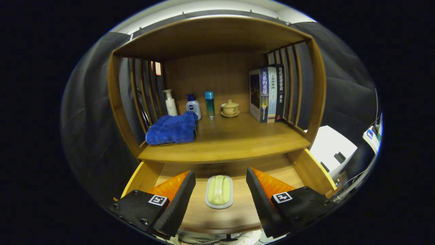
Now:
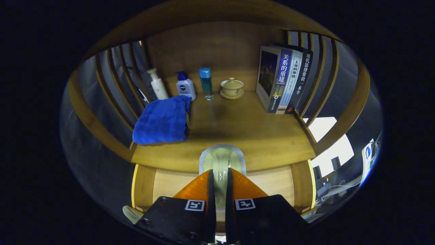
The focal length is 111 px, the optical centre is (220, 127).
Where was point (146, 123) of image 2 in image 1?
[160, 126]
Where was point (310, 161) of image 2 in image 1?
[308, 151]
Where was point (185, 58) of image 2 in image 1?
[194, 85]
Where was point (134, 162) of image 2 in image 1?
[140, 159]
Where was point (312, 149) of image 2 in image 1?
[305, 139]
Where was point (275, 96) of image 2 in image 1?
[263, 107]
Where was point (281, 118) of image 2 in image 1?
[272, 124]
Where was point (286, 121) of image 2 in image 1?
[277, 126]
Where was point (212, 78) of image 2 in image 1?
[215, 101]
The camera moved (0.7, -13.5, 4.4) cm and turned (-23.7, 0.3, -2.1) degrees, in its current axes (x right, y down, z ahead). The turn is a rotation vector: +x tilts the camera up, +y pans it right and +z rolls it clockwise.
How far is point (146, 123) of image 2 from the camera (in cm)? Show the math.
Match in image 1: (160, 126)
Lens distortion: too large to triangulate
Depth by eye ≈ 26.3 cm
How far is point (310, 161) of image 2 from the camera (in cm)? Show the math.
Match in image 1: (308, 151)
Lens distortion: too large to triangulate
Depth by eye ≈ 22.9 cm
